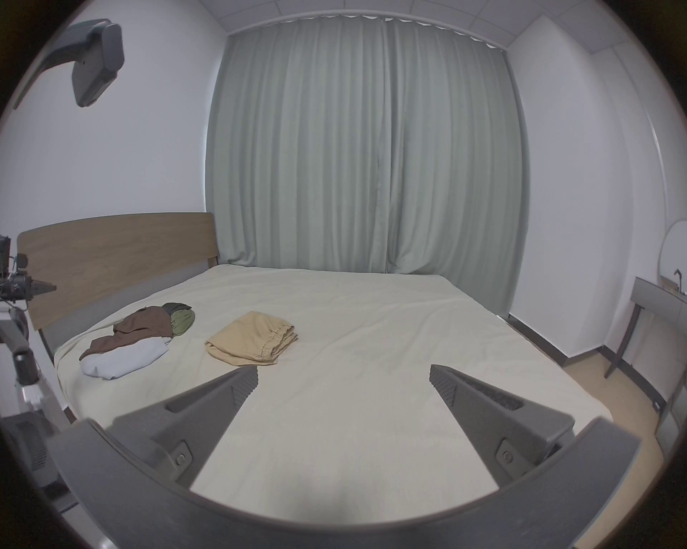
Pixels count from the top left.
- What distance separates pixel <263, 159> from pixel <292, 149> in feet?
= 0.8
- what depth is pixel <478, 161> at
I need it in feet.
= 3.7
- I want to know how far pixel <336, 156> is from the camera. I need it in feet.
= 4.1
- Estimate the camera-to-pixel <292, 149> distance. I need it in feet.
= 4.1
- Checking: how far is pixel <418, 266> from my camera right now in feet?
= 4.6
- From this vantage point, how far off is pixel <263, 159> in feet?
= 4.2
